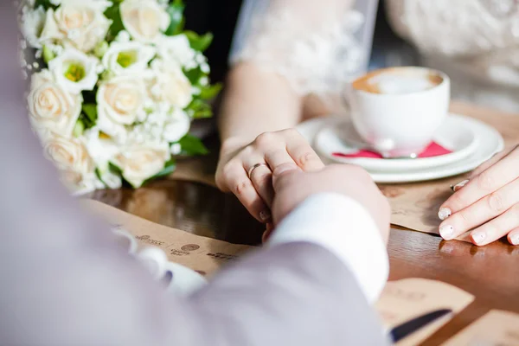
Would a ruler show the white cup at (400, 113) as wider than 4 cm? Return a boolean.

true

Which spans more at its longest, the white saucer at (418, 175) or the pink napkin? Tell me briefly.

The white saucer is physically larger.

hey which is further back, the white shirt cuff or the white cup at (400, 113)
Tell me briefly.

The farther one is the white cup.

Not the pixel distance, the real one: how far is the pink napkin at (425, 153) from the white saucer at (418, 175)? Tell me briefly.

~6 cm

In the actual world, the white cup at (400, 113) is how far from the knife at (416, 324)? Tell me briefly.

Just about 28 cm.

